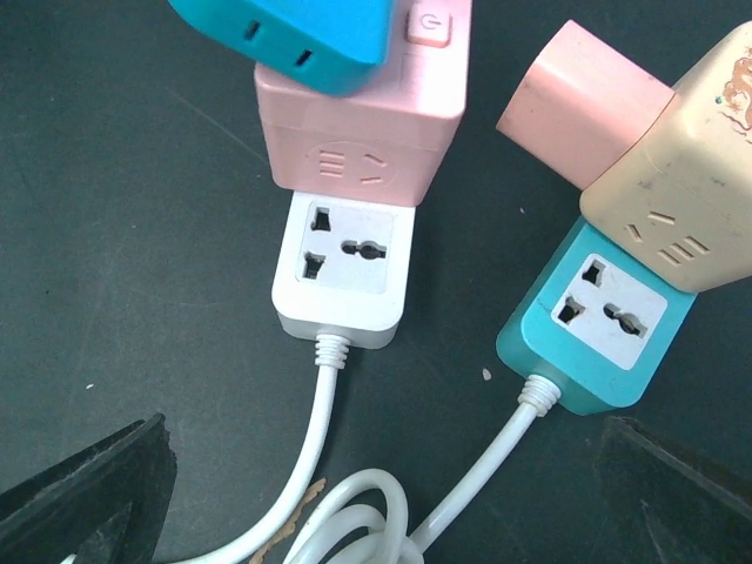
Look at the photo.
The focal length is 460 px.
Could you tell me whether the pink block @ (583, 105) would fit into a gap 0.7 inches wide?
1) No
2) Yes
1
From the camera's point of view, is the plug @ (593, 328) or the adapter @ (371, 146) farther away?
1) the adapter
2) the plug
2
